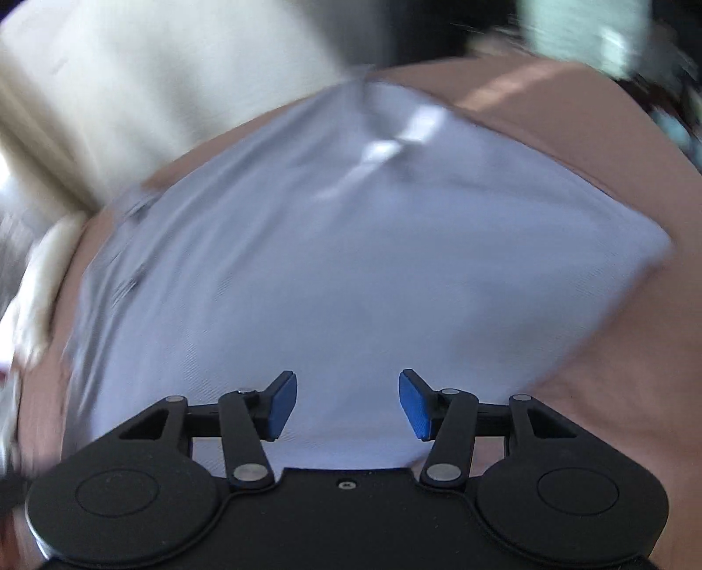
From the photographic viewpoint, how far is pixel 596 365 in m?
0.171

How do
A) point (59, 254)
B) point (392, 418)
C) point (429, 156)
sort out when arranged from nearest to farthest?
point (392, 418) → point (429, 156) → point (59, 254)

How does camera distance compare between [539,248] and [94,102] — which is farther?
[94,102]

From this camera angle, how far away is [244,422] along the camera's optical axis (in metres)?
0.080

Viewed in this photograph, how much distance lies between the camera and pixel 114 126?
2.226ft

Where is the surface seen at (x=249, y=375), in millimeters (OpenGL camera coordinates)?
(-74, -50, -249)

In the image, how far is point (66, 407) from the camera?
33.4 cm

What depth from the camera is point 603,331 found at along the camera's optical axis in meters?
0.178

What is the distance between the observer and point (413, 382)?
11.8cm

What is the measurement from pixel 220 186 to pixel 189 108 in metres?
0.503

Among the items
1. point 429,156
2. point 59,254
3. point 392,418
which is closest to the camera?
point 392,418

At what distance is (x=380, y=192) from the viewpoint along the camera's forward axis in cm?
29.1

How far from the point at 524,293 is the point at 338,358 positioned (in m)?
0.139

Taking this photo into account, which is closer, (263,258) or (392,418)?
(392,418)

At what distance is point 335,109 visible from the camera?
40.6 cm

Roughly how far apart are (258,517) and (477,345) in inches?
7.46

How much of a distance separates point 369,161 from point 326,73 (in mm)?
533

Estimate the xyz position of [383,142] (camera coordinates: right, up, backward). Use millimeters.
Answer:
(42, 183, -329)

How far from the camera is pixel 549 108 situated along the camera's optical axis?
29.5cm

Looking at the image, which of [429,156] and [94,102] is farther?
[94,102]

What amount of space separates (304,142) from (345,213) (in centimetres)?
16.5

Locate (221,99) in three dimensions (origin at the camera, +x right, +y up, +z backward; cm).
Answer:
(-31.1, 53.4, -67.9)

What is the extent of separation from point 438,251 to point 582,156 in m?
0.205
